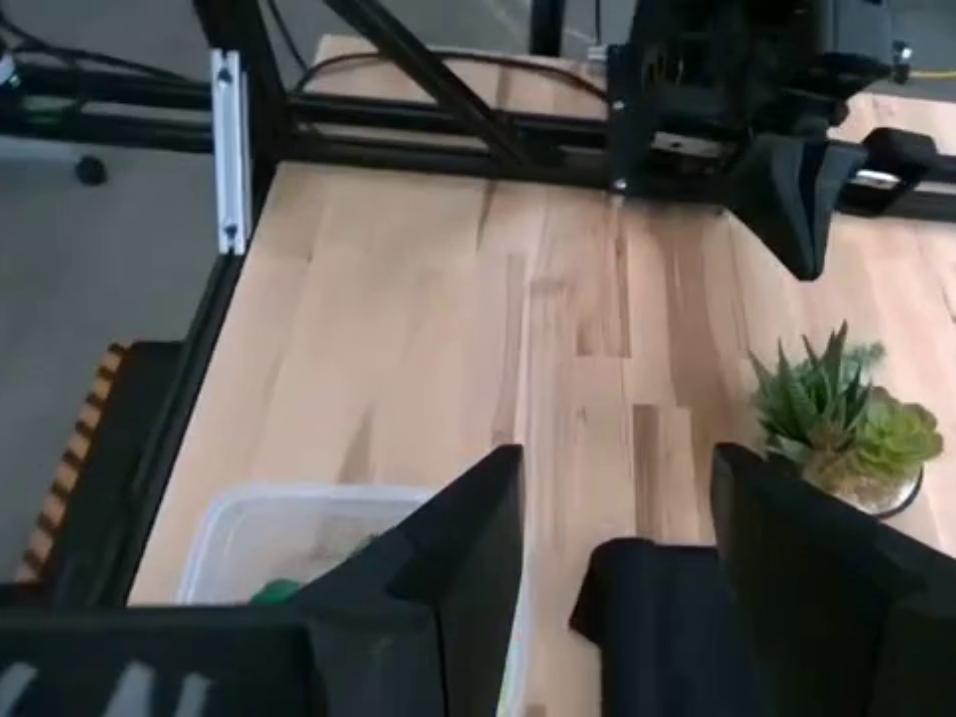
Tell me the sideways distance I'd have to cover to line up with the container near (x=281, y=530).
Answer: Looks like 176 mm to the left.
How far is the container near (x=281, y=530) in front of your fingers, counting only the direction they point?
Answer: Estimated 218 mm.
